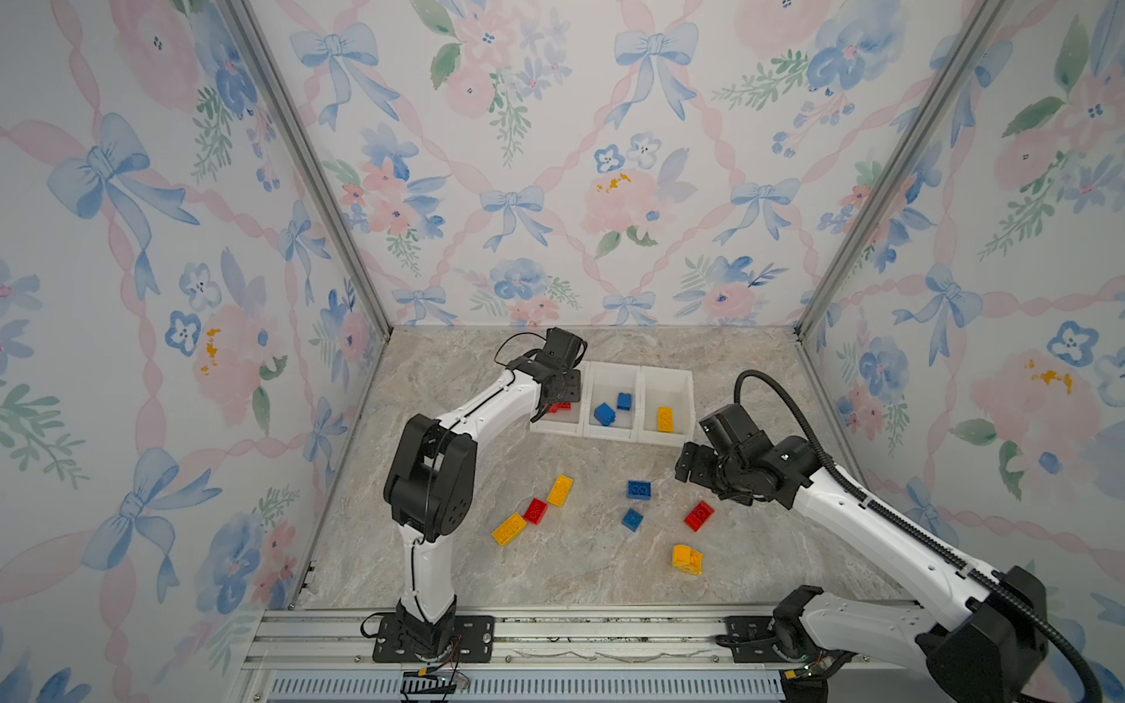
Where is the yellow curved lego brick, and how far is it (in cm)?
(666, 417), 102.7 cm
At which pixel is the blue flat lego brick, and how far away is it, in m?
(637, 490), 0.914 m
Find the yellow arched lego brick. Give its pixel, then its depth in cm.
(684, 558), 80.7 cm
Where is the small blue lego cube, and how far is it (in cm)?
(633, 519), 87.3 cm
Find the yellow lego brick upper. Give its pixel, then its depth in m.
(560, 491), 0.911 m
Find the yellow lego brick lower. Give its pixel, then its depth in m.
(504, 533), 0.856 m
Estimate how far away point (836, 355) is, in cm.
112.8
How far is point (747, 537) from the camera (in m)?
0.87
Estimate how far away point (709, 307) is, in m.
1.22
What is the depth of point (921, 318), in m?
0.86
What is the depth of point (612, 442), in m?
1.01
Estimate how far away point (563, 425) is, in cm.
98.0
